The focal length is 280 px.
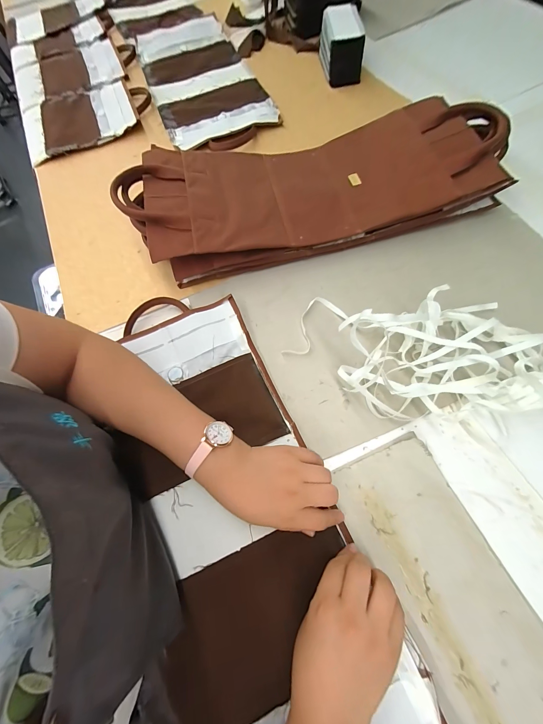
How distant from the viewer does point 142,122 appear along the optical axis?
2.263 ft

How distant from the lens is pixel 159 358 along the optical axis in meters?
0.40

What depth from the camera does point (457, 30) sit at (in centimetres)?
72.3

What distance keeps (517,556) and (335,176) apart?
581 mm

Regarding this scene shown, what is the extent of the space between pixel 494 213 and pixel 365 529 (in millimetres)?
518

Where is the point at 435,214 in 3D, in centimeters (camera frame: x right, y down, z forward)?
(25.4, -22.8, 45.4)

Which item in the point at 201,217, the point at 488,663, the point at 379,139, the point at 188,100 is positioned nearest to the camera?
the point at 488,663

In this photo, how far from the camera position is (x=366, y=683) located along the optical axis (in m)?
0.21

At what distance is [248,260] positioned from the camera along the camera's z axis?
1.448ft

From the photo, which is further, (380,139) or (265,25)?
(265,25)

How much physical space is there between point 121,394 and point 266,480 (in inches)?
6.35

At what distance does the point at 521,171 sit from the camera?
509mm

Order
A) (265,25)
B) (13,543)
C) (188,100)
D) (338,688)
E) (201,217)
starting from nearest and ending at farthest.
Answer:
(13,543), (338,688), (201,217), (188,100), (265,25)

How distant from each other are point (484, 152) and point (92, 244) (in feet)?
2.18

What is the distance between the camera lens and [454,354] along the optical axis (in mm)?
342

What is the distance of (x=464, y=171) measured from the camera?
43.9cm

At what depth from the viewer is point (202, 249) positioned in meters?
0.41

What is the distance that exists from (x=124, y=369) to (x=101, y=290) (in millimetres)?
265

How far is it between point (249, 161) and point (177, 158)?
0.13m

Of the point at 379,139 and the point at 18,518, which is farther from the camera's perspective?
the point at 379,139

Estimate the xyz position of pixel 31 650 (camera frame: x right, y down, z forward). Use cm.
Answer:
(-12.7, 15.3, 14.2)

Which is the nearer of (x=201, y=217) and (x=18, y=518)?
(x=18, y=518)

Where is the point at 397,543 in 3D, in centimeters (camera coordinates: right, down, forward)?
(13.4, 19.5, 30.0)
